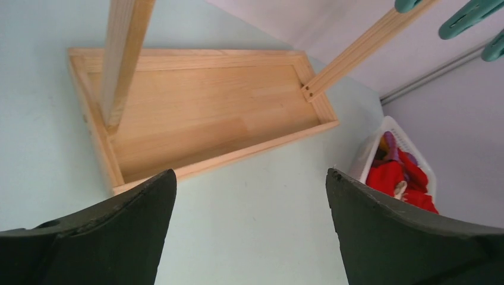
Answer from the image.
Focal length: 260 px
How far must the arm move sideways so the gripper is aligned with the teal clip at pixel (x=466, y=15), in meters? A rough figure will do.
Roughly 0.17 m to the right for the teal clip at pixel (x=466, y=15).
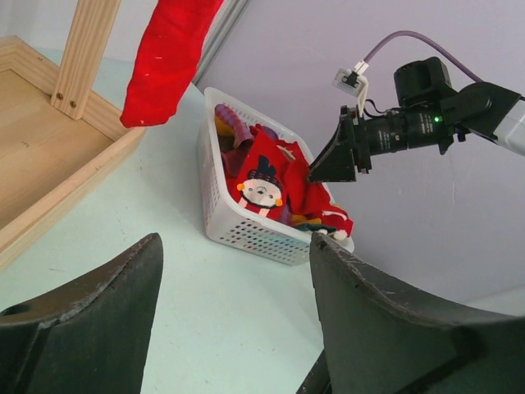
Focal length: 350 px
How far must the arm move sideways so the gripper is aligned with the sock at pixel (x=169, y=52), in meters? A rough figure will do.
Roughly 0.06 m to the left for the sock at pixel (x=169, y=52).
